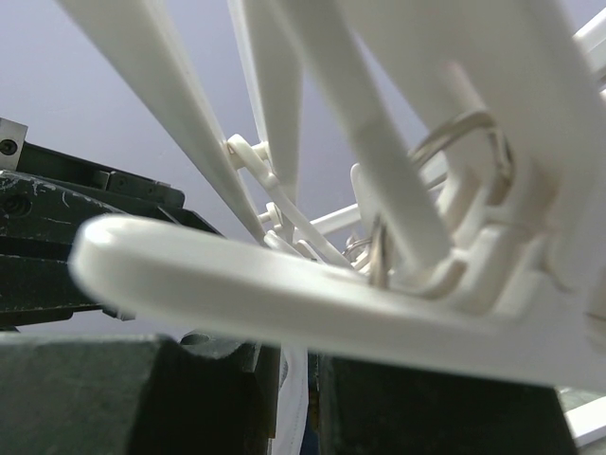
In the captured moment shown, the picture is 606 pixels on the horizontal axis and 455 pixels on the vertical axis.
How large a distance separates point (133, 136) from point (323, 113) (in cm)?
38.1

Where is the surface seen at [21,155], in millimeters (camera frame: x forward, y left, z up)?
(149, 117, 28)

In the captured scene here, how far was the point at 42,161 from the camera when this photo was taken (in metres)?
0.158

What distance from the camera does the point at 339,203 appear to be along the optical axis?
0.855 meters

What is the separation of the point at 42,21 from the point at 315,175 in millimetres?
562

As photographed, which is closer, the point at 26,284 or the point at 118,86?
the point at 26,284

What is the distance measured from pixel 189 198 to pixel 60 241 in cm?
64.5

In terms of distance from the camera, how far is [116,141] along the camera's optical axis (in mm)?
697

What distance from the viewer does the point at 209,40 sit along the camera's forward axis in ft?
2.299

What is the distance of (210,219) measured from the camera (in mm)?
781

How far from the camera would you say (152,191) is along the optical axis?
7.52 inches

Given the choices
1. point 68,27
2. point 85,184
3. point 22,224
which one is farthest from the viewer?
point 68,27

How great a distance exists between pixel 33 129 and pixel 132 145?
0.164m

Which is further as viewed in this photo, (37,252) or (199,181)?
(199,181)

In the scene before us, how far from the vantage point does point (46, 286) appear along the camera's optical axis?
5.43 inches

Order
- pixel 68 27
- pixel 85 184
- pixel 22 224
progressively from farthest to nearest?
pixel 68 27, pixel 85 184, pixel 22 224

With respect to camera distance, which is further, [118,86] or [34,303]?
[118,86]

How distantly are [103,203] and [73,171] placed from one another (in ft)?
0.084

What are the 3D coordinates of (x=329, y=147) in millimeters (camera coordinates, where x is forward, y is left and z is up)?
(816, -41, 171)

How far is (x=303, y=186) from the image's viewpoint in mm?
823

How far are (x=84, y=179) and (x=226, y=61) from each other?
62.2cm

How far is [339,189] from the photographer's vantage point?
846 mm

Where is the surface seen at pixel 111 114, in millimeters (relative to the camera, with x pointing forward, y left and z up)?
(684, 369, 206)
